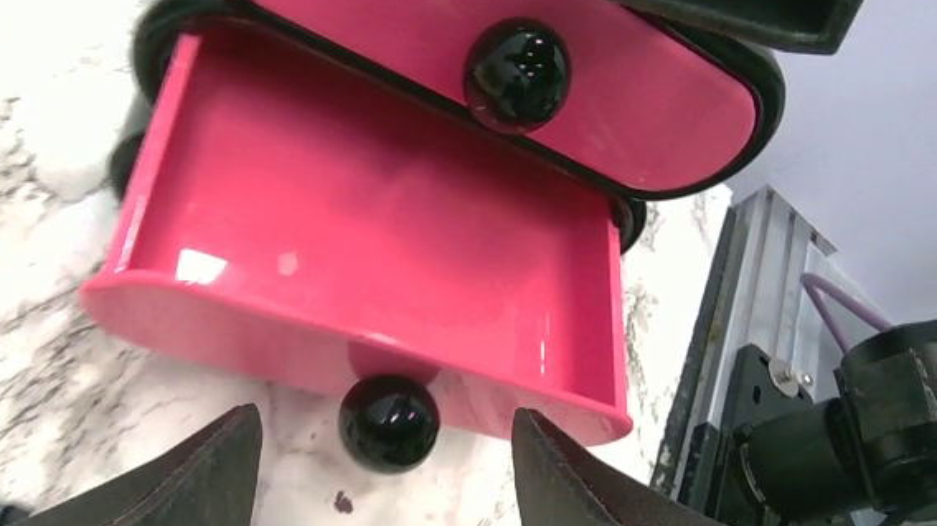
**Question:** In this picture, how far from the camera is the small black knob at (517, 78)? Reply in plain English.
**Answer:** From the look of it, the small black knob at (517, 78) is 17.3 cm from the camera.

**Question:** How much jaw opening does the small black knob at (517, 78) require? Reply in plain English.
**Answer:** A gripper closing on the small black knob at (517, 78) needs an opening of about 2.8 cm.

